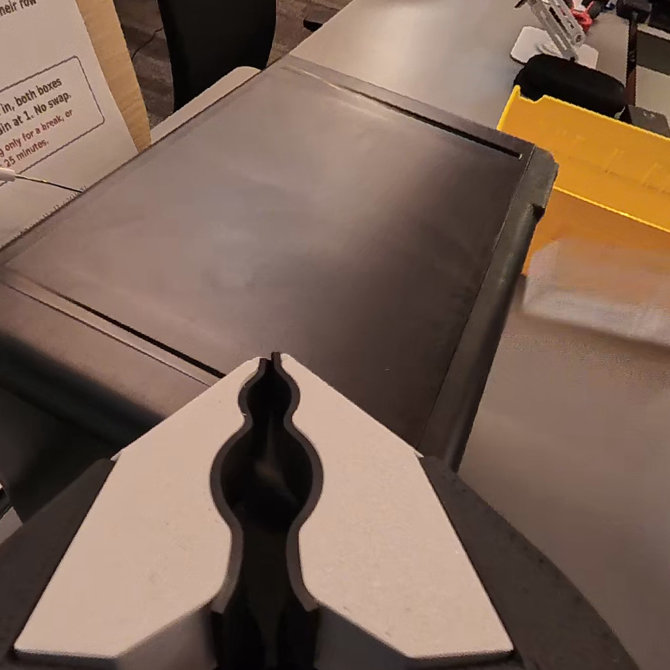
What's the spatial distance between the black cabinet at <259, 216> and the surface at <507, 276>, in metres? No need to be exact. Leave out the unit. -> 0.10
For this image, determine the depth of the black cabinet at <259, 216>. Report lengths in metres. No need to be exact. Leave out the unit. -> 0.21
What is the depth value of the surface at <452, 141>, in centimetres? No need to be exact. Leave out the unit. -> 29
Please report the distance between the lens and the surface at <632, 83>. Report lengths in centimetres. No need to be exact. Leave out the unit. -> 124
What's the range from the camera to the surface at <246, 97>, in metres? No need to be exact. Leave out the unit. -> 0.27
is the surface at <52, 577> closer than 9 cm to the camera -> Yep.
